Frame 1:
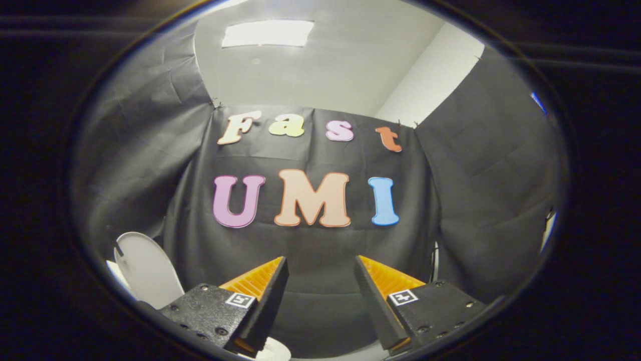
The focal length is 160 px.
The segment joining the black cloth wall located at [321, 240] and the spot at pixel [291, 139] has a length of 625 millimeters.
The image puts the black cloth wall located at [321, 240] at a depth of 627 millimeters.
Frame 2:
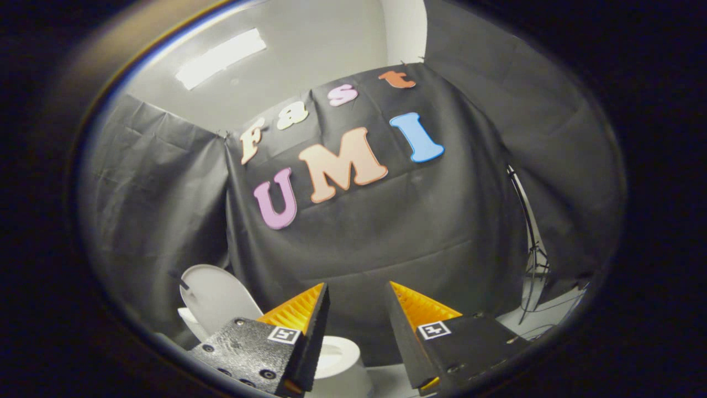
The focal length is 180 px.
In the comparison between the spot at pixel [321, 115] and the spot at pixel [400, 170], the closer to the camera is the spot at pixel [400, 170].
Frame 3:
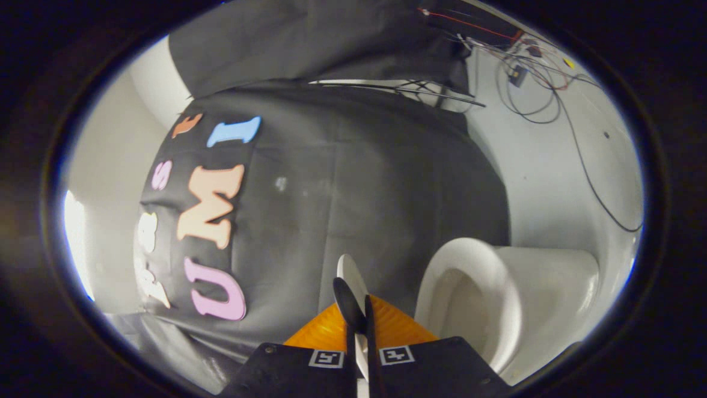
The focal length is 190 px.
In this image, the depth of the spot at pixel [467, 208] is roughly 567 millimeters.
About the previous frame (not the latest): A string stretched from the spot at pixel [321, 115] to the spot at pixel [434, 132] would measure 592 millimeters.
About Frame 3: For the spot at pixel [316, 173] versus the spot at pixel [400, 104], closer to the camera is the spot at pixel [316, 173].
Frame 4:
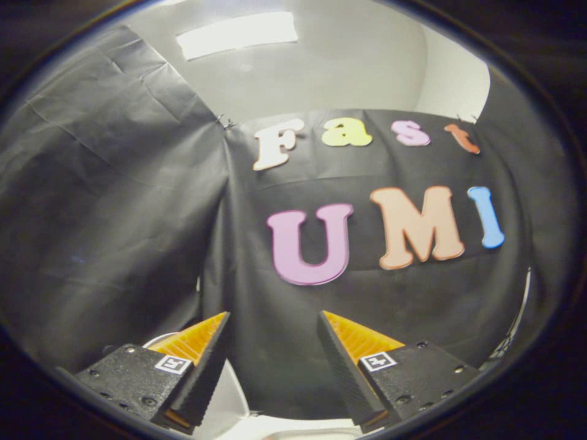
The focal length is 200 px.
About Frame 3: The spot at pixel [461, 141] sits 681 millimeters from the camera.
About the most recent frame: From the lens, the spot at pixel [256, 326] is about 540 millimeters away.
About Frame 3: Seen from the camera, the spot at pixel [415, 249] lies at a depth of 540 millimeters.
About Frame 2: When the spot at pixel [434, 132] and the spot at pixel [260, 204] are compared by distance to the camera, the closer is the spot at pixel [434, 132].
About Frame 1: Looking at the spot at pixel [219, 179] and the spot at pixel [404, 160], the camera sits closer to the spot at pixel [219, 179].
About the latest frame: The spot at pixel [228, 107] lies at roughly 1378 millimeters from the camera.
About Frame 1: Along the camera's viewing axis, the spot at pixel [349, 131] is 911 millimeters out.
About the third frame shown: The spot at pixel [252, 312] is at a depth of 521 millimeters.
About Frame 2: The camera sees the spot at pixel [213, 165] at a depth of 977 millimeters.
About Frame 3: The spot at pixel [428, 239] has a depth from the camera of 547 millimeters.
